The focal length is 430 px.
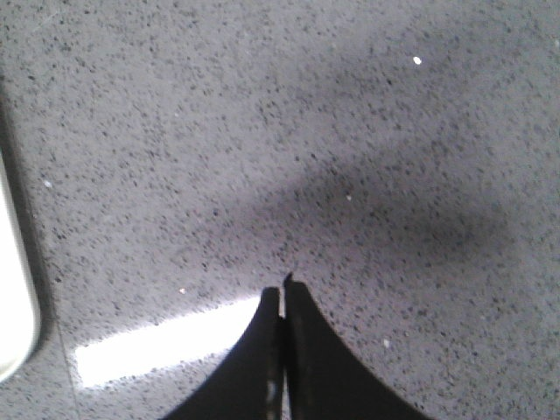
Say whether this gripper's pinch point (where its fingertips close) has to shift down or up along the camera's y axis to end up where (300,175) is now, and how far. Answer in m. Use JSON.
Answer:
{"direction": "up", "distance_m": 0.046}

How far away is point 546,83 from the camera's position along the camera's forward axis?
0.787ft

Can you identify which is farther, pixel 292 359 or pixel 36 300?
pixel 36 300

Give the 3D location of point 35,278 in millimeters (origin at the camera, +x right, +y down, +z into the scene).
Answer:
(-138, 45, 248)

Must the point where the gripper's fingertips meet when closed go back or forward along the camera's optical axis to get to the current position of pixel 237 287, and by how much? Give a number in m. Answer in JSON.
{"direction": "forward", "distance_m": 0.126}

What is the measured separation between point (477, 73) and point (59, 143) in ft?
0.785

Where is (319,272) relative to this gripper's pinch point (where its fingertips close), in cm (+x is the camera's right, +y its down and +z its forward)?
(2.1, 0.9, 12.4)

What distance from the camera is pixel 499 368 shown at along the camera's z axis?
23.4cm

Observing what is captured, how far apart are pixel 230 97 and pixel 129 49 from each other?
0.065 m

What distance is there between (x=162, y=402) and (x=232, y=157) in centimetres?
14.3

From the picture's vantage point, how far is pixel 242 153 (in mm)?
245

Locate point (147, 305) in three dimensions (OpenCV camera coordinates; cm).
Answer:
(-7.3, 6.0, 24.5)

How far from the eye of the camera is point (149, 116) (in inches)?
9.78

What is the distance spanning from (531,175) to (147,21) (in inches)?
9.16

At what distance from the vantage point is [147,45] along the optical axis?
25.0 centimetres

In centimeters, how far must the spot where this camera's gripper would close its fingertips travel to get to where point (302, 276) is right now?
12.6

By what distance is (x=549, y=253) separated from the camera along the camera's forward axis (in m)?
0.236

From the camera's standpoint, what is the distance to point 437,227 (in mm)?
239

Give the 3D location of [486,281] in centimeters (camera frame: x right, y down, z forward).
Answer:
(11.4, 4.4, 23.7)

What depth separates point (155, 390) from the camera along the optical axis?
0.242m

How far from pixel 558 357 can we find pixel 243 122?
0.214 metres

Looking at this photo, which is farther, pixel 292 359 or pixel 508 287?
pixel 508 287

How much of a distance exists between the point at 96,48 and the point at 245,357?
0.755 feet

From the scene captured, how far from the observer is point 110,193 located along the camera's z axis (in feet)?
0.812
